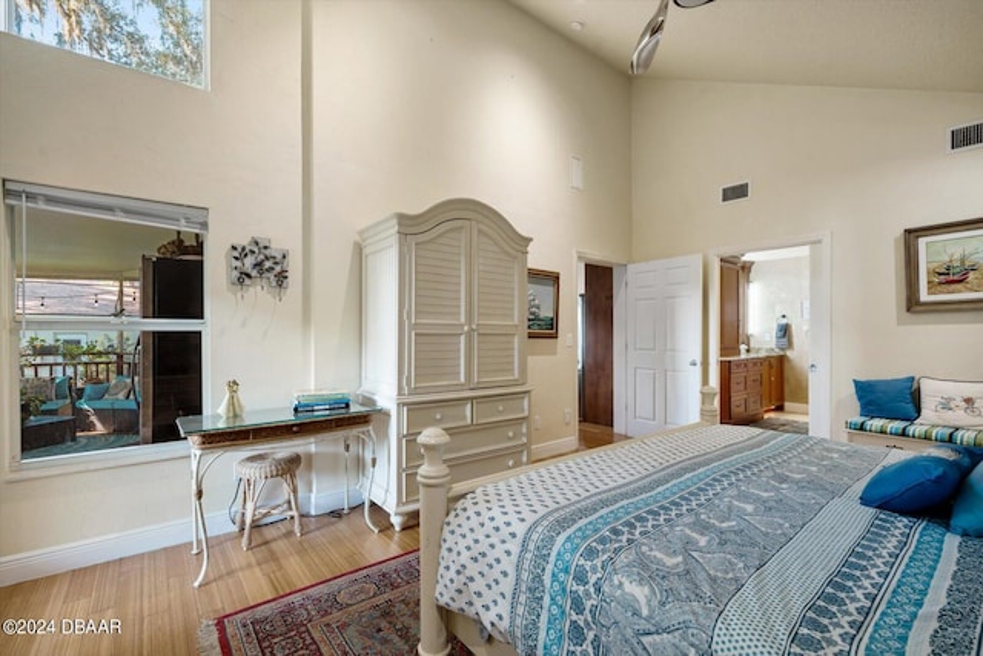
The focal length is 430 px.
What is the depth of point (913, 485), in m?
1.283
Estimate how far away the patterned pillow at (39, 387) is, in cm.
226.4
